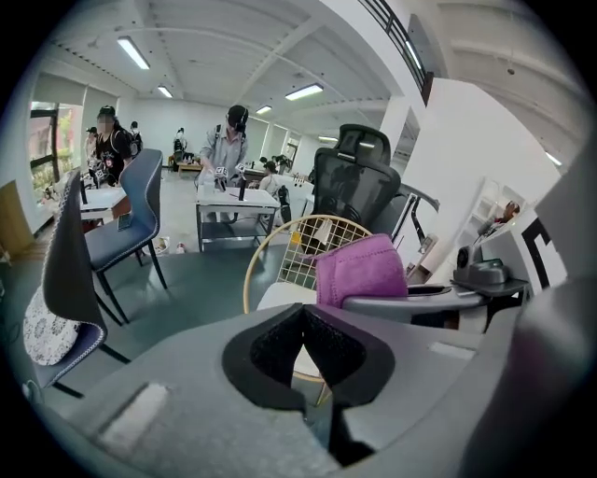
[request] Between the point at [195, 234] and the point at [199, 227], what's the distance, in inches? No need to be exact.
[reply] ~35 in
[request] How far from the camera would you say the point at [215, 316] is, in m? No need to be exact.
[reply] I'd estimate 0.68 m.
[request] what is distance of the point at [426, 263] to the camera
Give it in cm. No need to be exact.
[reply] The camera is 190 cm from the point at [426, 263].
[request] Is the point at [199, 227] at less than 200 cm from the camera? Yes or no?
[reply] yes
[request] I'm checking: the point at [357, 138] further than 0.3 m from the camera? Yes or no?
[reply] yes
